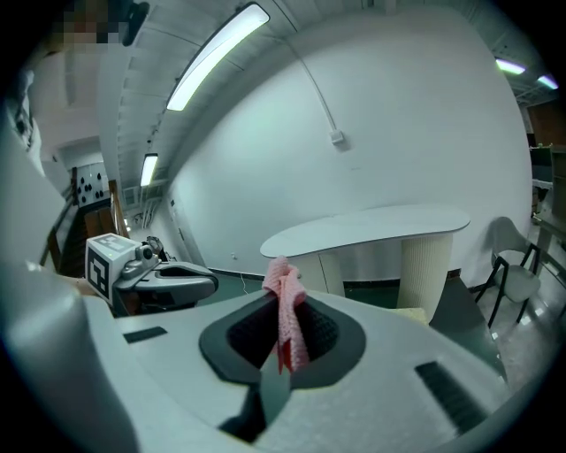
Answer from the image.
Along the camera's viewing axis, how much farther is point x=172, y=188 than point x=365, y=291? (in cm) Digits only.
150
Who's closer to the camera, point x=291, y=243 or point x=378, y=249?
point x=291, y=243
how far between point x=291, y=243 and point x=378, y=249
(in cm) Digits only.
77
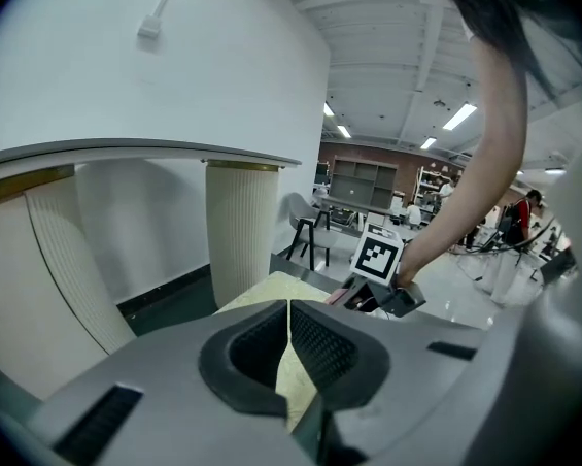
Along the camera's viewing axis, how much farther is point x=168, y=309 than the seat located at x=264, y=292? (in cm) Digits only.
28
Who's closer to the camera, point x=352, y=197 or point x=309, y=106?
point x=309, y=106
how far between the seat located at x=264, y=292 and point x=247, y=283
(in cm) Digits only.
30
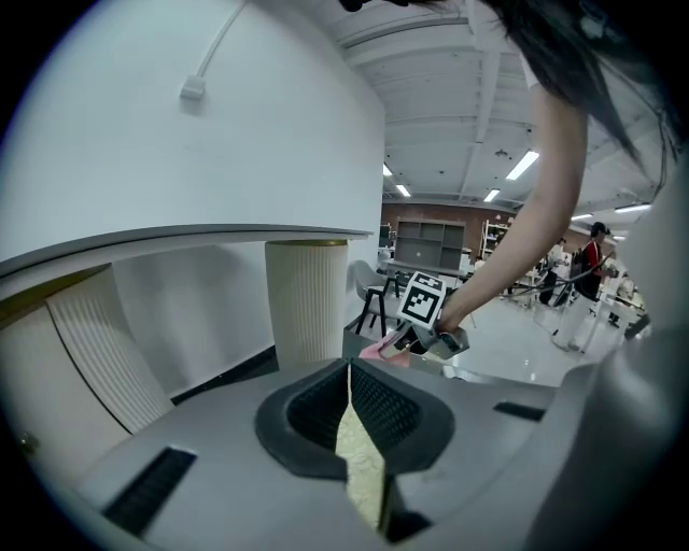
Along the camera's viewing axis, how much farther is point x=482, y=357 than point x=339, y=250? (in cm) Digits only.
74
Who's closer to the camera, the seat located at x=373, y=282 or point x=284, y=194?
point x=284, y=194
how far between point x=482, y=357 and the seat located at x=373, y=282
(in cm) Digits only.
138
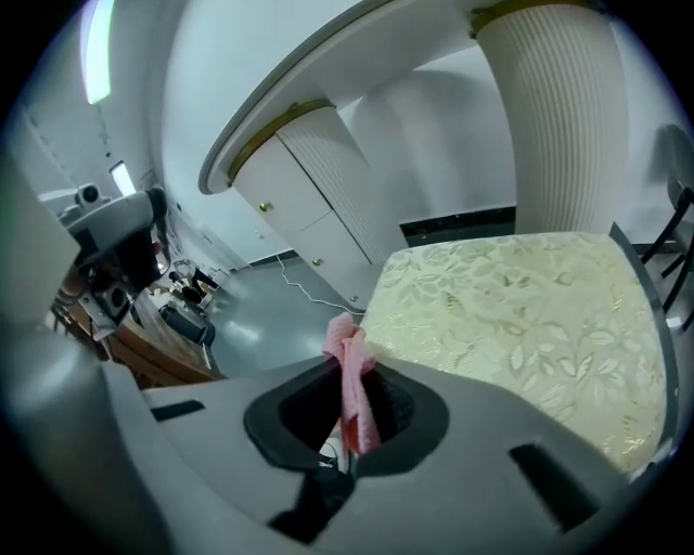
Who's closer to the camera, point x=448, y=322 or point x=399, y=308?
point x=448, y=322
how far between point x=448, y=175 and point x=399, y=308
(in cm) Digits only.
73
